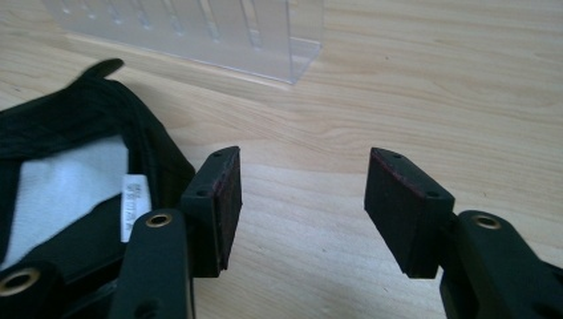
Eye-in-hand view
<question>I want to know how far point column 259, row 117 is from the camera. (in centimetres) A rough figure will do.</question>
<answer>around 21 cm</answer>
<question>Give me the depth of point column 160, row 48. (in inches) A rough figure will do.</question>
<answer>around 11 in</answer>
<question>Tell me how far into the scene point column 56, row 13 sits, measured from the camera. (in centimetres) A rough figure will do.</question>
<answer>around 31 cm</answer>
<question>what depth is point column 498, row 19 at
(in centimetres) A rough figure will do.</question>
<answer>around 27 cm</answer>
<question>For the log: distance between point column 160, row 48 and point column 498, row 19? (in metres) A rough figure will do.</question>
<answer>around 0.32 m</answer>
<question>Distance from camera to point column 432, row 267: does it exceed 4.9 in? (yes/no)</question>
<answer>no</answer>
